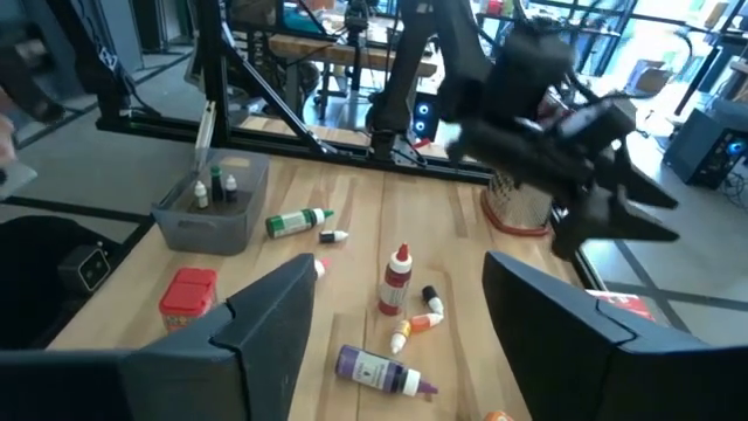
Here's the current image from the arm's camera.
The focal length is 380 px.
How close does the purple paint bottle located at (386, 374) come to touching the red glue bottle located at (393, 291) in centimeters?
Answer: 9.1 cm.
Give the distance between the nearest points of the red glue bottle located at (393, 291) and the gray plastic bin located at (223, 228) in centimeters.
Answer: 21.0 cm.
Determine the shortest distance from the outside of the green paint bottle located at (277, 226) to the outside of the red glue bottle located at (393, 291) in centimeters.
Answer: 18.5 cm.
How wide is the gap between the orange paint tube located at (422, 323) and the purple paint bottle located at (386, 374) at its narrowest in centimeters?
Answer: 7.7 cm.
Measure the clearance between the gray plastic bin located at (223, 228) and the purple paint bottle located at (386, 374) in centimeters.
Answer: 22.8 cm.
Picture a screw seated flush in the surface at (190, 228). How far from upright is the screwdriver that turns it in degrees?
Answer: 84°.
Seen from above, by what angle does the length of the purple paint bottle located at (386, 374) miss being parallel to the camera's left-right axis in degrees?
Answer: 15°.
